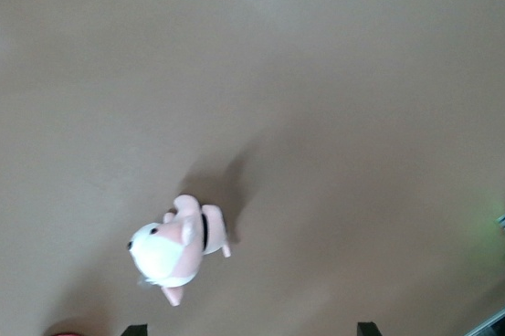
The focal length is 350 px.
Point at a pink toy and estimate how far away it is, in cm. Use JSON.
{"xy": [167, 250], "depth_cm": 53.7}
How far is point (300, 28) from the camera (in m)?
0.525
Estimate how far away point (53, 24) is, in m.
0.528
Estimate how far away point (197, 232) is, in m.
0.581
